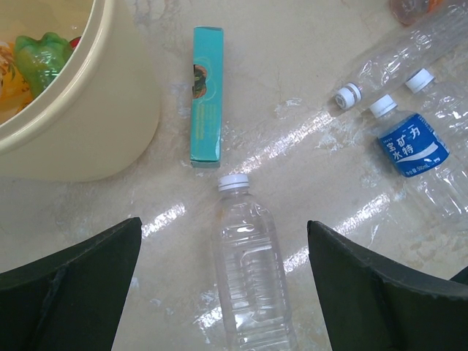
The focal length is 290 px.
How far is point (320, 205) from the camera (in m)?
0.417
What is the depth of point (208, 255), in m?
0.400
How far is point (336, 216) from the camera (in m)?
0.416
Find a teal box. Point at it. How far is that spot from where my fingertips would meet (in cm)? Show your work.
Where the fingertips would meet: pixel (222, 224), depth: about 14.8 cm
Teal box: pixel (207, 102), depth: about 37.6 cm
Ahead = object depth - fingertip depth = 37.6 - 14.8 = 22.8 cm
Right of the fingertips: about -3.3 cm
Down from the fingertips: about -12.3 cm
Straight-line distance = sqrt(ahead^2 + right^2 + down^2) = sqrt(22.8^2 + (-3.3)^2 + (-12.3)^2) = 26.1 cm
